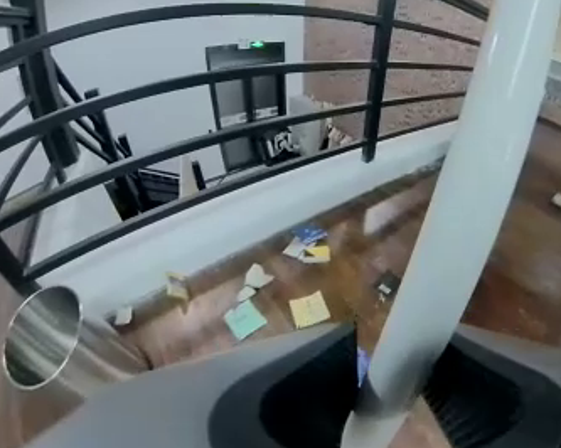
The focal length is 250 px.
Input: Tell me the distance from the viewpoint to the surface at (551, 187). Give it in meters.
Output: Depth: 0.982 m.
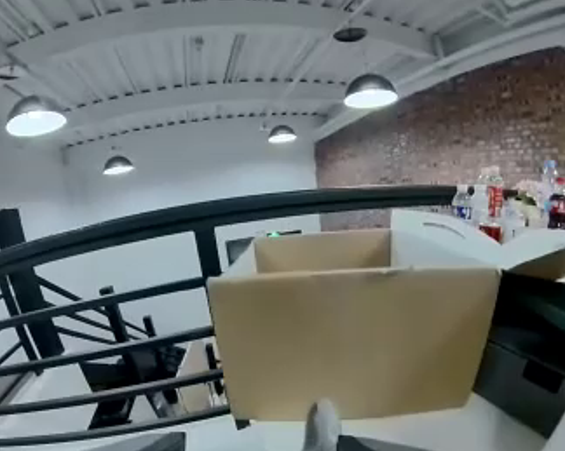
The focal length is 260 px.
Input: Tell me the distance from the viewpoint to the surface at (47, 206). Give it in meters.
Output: Depth: 3.851 m.
